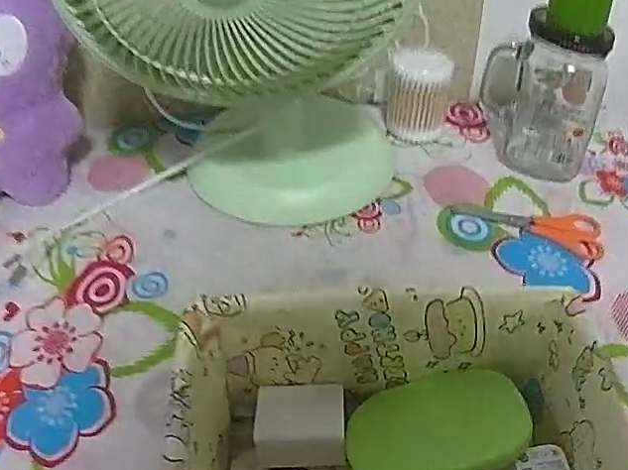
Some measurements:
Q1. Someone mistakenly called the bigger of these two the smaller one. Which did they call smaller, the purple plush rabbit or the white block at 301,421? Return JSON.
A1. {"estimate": "the purple plush rabbit"}

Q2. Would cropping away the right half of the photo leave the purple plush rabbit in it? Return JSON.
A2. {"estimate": "yes"}

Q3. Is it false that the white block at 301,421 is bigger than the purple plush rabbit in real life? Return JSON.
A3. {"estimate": "yes"}

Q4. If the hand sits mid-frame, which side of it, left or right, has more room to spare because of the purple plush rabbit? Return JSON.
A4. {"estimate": "right"}

